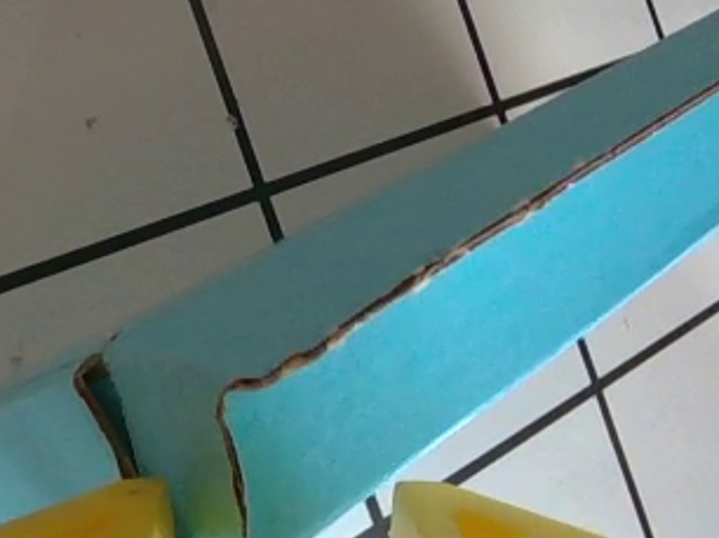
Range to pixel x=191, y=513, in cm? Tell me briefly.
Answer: The depth is 9.8 cm.
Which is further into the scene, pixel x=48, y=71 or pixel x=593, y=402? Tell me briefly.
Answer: The farther one is pixel x=593, y=402.
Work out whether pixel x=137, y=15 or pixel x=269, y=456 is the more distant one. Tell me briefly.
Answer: Farther: pixel x=137, y=15
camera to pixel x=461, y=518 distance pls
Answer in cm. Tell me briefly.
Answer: Depth: 8.3 cm.
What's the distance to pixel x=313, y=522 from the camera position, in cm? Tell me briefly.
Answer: It's about 10.0 cm away.
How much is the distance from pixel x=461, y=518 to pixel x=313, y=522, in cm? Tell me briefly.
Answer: Around 2.2 cm, point to point.
